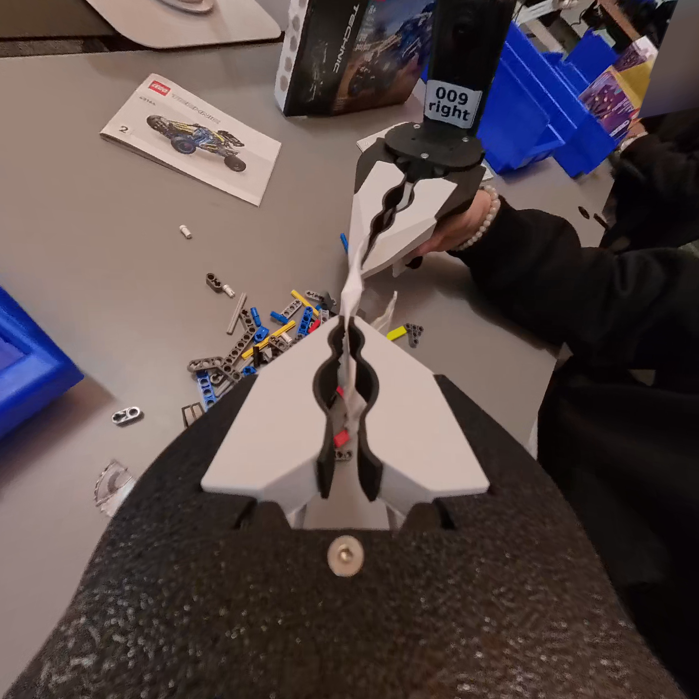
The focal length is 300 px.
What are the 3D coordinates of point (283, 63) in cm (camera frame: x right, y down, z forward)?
(-7.1, -30.7, 32.0)

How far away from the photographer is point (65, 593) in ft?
0.51

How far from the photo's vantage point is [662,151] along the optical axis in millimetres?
859

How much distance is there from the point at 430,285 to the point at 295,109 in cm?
26.4

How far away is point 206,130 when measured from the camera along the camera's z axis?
0.30 meters

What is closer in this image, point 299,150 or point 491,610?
point 491,610

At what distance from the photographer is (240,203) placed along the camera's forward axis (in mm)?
288

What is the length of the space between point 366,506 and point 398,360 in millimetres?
176

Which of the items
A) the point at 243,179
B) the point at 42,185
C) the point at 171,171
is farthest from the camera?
the point at 243,179

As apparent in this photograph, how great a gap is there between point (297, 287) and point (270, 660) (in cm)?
26.5

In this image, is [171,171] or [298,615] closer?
[298,615]

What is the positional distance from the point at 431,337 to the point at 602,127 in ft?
2.60

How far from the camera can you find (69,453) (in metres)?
0.17

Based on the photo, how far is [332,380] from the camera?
109 millimetres

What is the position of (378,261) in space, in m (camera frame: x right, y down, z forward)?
(0.018, -0.055, 0.184)

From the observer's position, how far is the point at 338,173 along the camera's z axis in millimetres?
364

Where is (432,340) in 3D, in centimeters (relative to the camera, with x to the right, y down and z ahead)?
(9.1, -1.0, 32.9)

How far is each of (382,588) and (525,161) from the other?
2.176 ft

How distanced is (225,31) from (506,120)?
1.408ft

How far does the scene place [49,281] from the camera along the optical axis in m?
0.20

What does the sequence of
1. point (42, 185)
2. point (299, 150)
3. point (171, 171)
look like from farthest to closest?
point (299, 150) > point (171, 171) > point (42, 185)

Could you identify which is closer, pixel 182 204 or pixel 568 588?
pixel 568 588

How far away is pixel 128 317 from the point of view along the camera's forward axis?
213 millimetres
